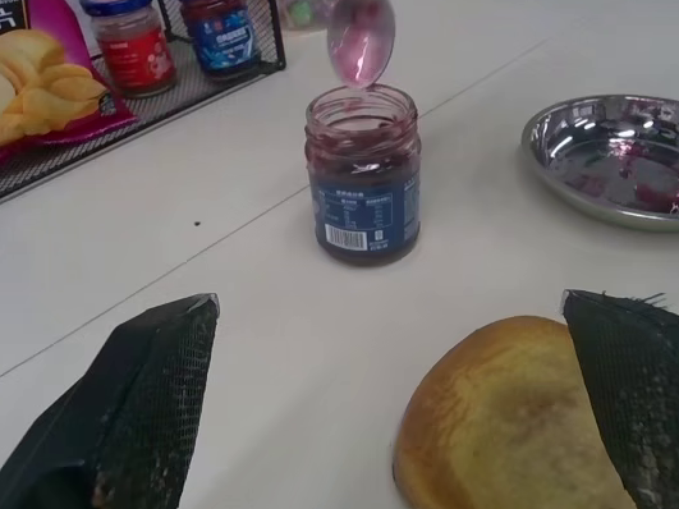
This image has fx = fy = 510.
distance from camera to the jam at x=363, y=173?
Roughly 232 millimetres from the viewpoint.

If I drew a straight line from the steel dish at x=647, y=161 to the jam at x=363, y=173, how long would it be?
Estimated: 197 millimetres.

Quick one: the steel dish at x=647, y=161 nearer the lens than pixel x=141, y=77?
Yes

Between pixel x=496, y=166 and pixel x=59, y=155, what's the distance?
I'd say 324 millimetres.

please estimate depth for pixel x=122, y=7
415 millimetres.

